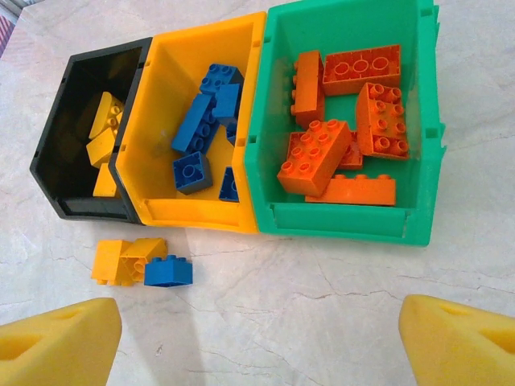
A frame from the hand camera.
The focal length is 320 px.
true length of the small blue brick at column 170, row 273: 4.1 centimetres
farther from camera (the yellow-orange bin at column 173, row 96 vs the green bin at column 338, row 221): The yellow-orange bin
gripper opening for the small blue brick at column 170, row 273: 2.7 centimetres
camera-nearest of the black bin at column 48, row 172 and the small blue brick at column 170, row 273: The small blue brick
